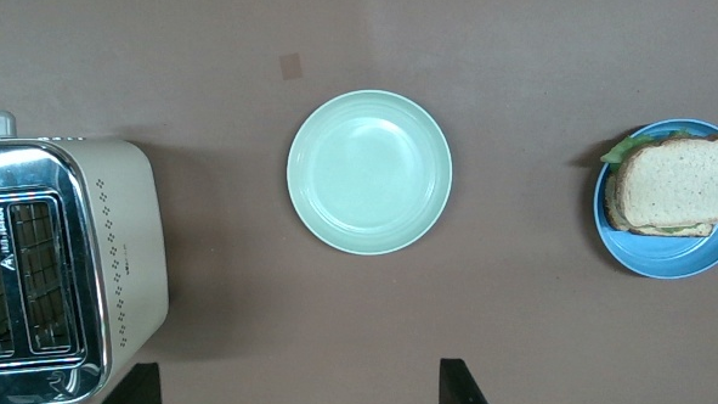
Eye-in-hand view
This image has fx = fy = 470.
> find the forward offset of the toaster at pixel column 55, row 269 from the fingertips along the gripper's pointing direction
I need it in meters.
approximately 0.276m
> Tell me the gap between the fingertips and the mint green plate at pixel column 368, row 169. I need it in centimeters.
approximately 43.4cm
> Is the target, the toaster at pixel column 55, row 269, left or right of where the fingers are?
left
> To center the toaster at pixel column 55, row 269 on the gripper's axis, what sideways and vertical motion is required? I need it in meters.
left by 0.254m; down by 0.035m
